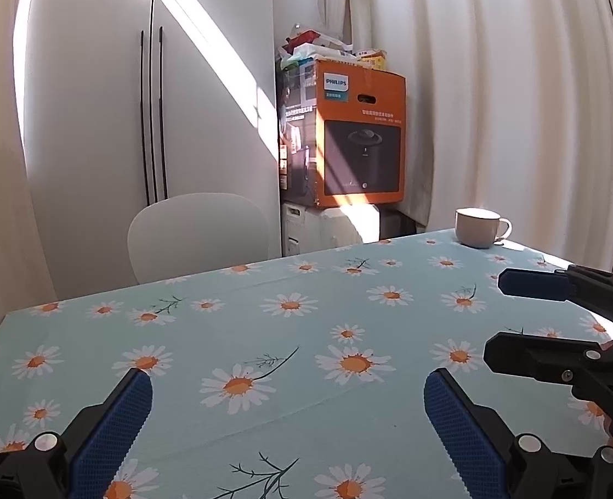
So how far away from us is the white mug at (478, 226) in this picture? 0.625 m
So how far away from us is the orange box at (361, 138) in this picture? 1.196 m
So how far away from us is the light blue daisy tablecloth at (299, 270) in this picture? 0.524 m
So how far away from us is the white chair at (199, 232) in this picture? 0.877 m
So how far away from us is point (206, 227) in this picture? 0.888 m
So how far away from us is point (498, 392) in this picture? 0.237 m
